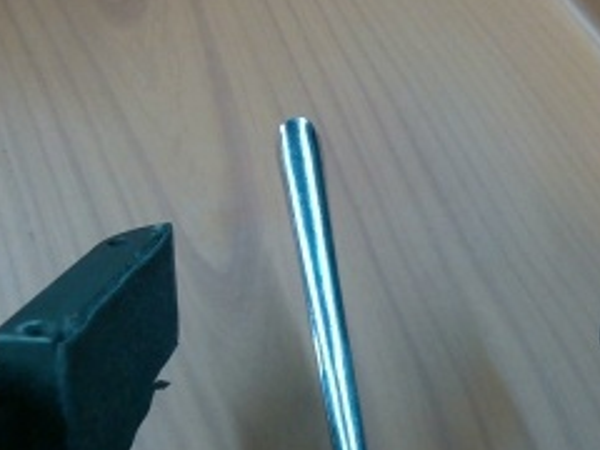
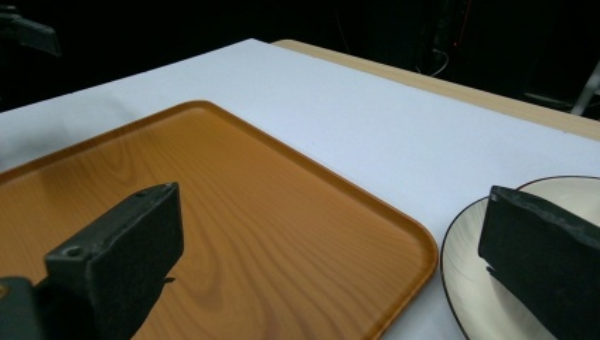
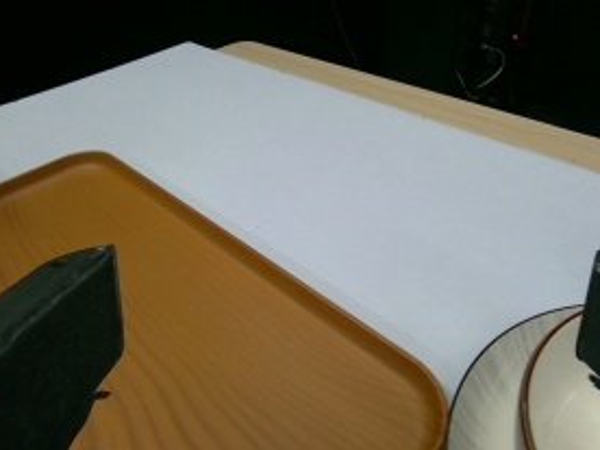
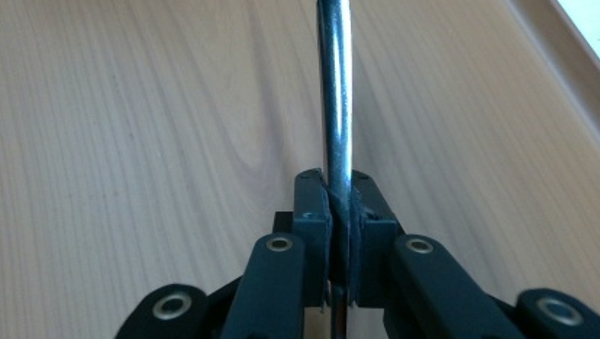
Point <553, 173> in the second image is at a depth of 29.1 centimeters.
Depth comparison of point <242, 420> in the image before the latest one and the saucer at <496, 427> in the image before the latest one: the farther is point <242, 420> in the image before the latest one.
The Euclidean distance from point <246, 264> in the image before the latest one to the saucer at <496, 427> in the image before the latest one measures 16.9 centimeters.
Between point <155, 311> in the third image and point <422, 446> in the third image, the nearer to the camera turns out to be point <422, 446> in the third image.
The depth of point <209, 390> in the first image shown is 12.6 centimeters.
